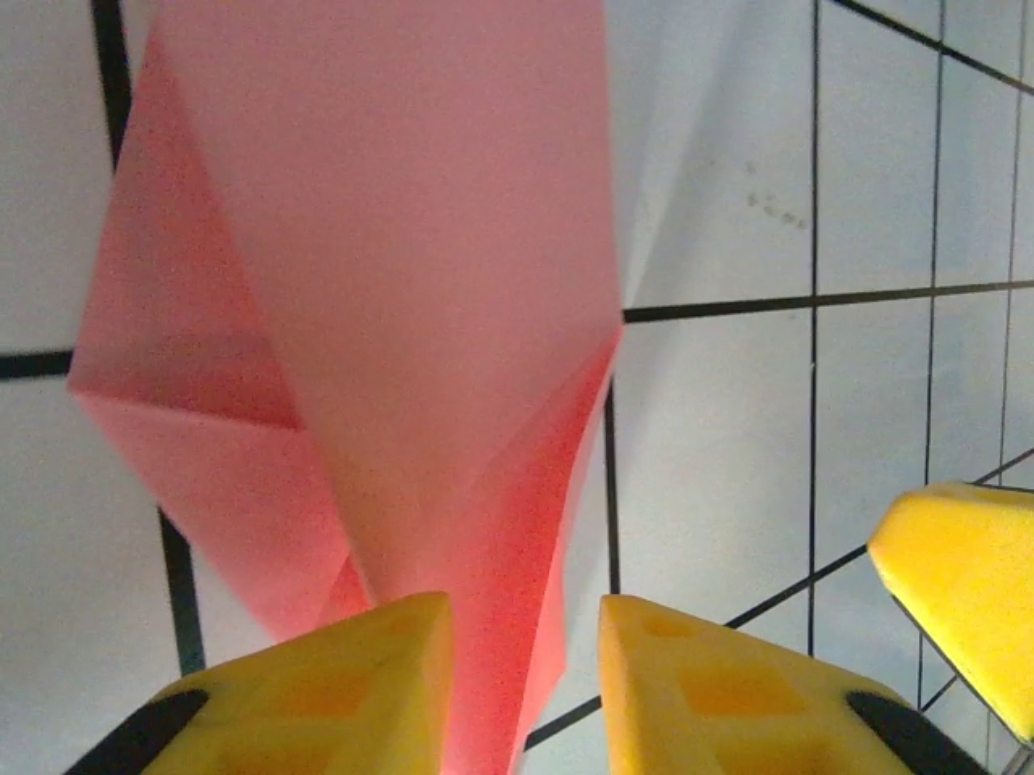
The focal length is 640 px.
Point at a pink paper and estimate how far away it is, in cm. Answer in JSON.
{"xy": [349, 335], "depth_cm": 10.7}
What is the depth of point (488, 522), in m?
0.132
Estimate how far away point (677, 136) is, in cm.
16.9
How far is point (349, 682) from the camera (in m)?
0.071
